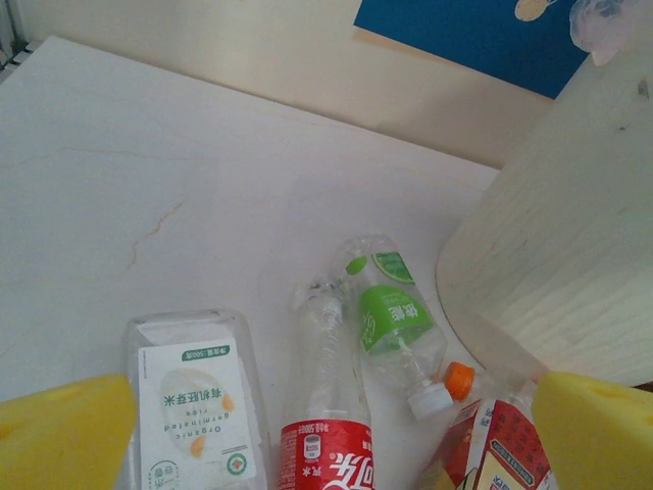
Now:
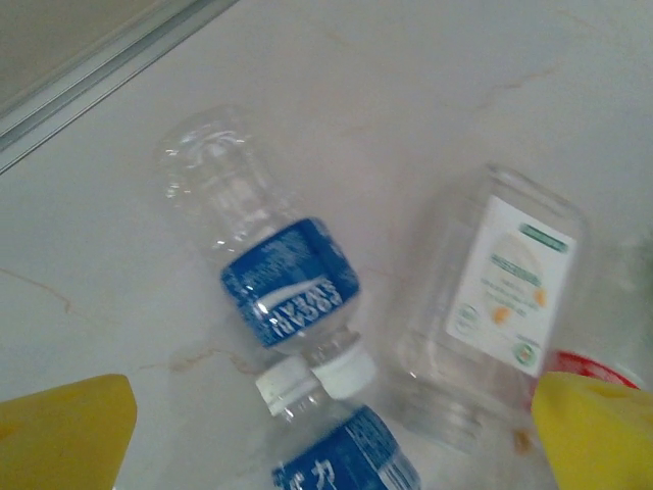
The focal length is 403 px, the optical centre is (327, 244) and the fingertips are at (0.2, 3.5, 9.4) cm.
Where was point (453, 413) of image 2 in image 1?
out of view
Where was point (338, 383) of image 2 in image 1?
out of view
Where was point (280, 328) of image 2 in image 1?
out of view
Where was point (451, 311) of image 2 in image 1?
[142, 482]
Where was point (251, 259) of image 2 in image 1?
out of view
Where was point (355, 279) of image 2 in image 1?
out of view
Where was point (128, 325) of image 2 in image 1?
out of view
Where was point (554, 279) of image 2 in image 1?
[232, 379]
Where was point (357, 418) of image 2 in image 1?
out of view
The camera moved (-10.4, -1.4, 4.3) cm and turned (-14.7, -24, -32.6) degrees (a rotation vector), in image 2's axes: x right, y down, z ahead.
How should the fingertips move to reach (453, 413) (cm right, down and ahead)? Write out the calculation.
In image 1: out of view, so can't triangulate
Estimated depth ≈ 21.9 cm
Right of the camera = (x − centre x) × depth / focal length = (453 − 327) × 21.9 / 403 = 6.8 cm
Down from the camera = (y − centre y) × depth / focal length = (413 − 244) × 21.9 / 403 = 9.2 cm
From the fingertips = (right, down, depth) − fingertips = (6.8, 9.2, 21.9) − (0.2, 3.5, 9.4) = (6.6, 5.7, 12.5) cm
If I closed now, would that point be between the fingertips? no
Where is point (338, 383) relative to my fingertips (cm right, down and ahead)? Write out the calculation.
In image 1: out of view, so can't triangulate
Estimated depth ≈ 20.4 cm
Right of the camera = (x − centre x) × depth / focal length = (338 − 327) × 20.4 / 403 = 0.6 cm
Down from the camera = (y − centre y) × depth / focal length = (383 − 244) × 20.4 / 403 = 7.0 cm
From the fingertips = (right, down, depth) − fingertips = (0.6, 7.0, 20.4) − (0.2, 3.5, 9.4) = (0.4, 3.5, 11.0) cm
If I closed now, would that point be between the fingertips? no
